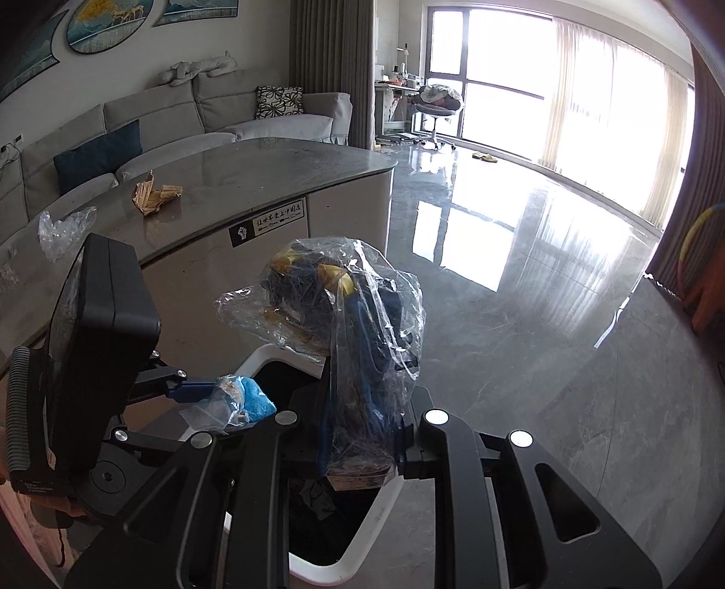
> What's the depth to the spot at pixel (302, 340), in cm? Leave out the unit.
12
> What's the depth to the spot at pixel (419, 176), in cm? Leave out the unit.
182
> What's the depth to the spot at pixel (231, 109), in cm? Leave out the unit.
154
> What's the depth to the spot at pixel (197, 128), in cm? Leave out the unit.
143
> What's the depth to the spot at pixel (190, 337), in cm? Leave out the unit.
32
> What's the depth to the spot at pixel (591, 201), in cm? Leave out the unit.
208
